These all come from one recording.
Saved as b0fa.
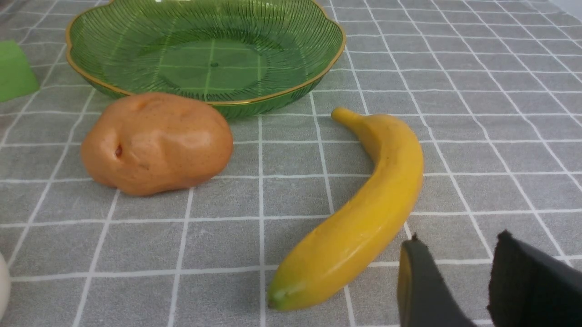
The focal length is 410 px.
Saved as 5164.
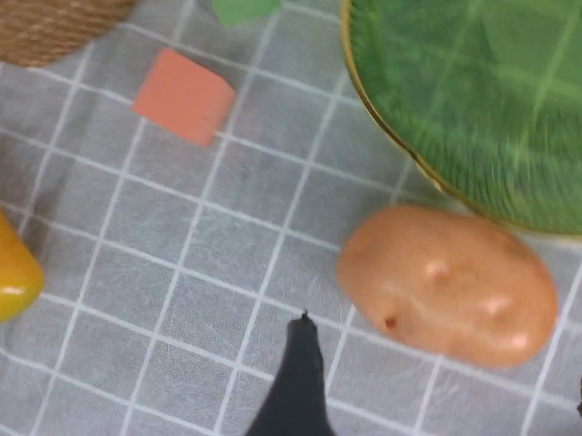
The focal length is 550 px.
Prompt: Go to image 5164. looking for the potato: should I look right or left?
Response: right

